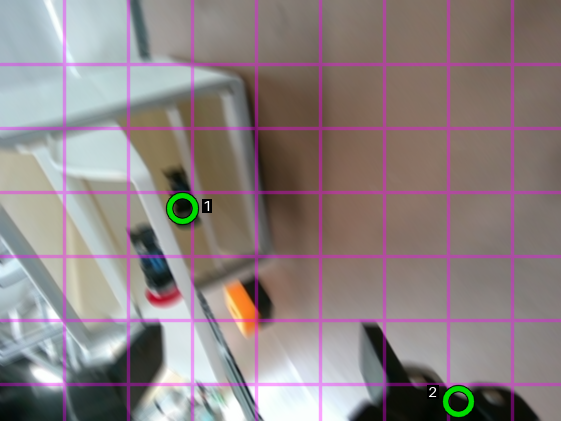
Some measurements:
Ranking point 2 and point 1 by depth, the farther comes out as point 1.
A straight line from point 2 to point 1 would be 417mm long.
